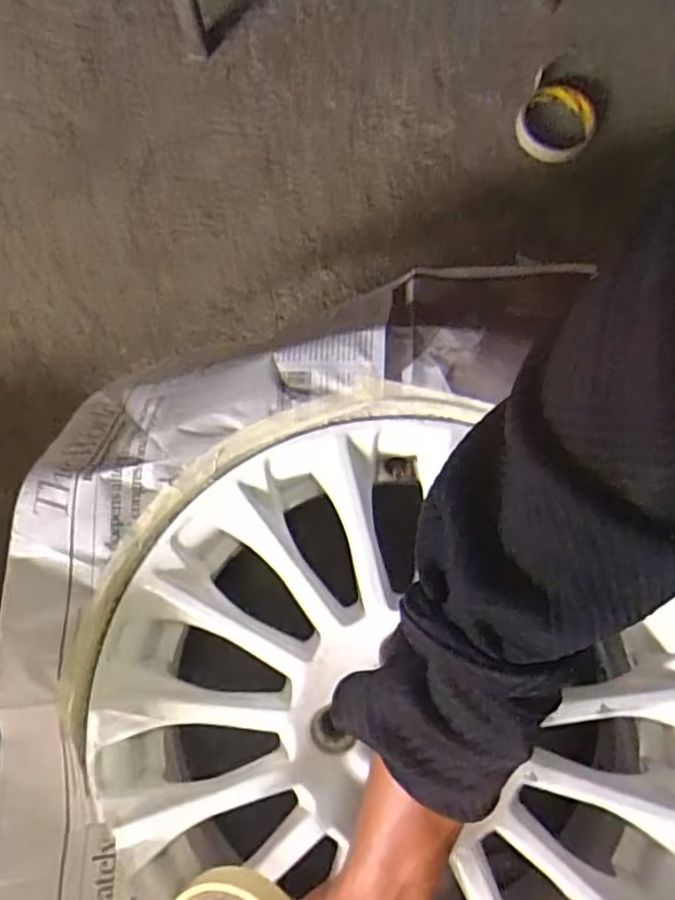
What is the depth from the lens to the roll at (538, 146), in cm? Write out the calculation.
Edges: (514, 123), (596, 123)
Real size parallel to the image plane ≈ 9.3 cm
Size in the image = 596 − 514 = 82 px
Focal length ≈ 640 px
Distance from the camera = focal length × real size / size in the image = 640 × 9.3 / 82 = 72.6 cm
